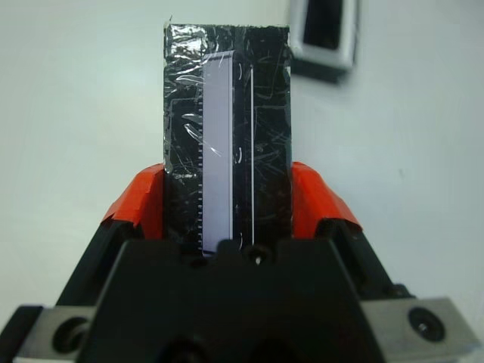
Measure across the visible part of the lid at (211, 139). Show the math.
True size ≈ 6.2 cm
Edges: (164, 139), (290, 139)
Size in the image = 290 − 164 = 126 px
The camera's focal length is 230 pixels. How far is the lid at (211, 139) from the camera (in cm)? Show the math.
Depth = focal length × true size / size in the image = 230 × 6.2 / 126 = 11.3 cm
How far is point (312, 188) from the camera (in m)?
0.10
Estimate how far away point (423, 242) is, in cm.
15.8
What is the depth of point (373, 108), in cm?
17.4
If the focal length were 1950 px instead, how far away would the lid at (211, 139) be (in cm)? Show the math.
Depth = focal length × true size / size in the image = 1950 × 6.2 / 126 = 96.0 cm
